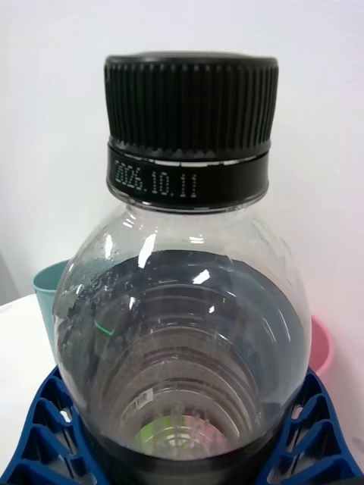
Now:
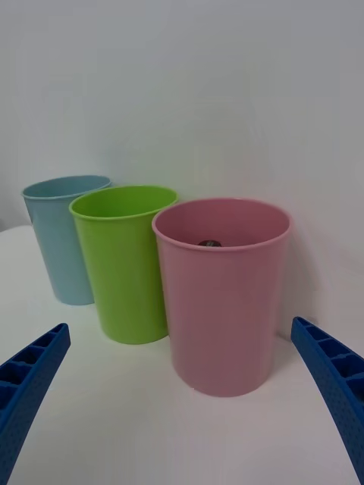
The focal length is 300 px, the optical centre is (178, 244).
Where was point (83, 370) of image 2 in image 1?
out of view
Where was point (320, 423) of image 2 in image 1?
out of view
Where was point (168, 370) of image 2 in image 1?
out of view
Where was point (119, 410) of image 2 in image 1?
out of view
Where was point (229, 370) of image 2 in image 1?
out of view
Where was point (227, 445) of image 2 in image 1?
out of view
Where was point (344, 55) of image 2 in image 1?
out of view
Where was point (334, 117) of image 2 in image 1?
out of view
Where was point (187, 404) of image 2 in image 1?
out of view
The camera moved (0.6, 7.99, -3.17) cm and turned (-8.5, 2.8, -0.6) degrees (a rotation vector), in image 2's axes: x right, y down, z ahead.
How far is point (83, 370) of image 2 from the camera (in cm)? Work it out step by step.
Same point in image 1: out of view, so can't triangulate
Estimated depth ~ 44.0 cm
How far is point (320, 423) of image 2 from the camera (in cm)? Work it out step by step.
Same point in image 1: out of view, so can't triangulate
Estimated depth ~ 34.7 cm
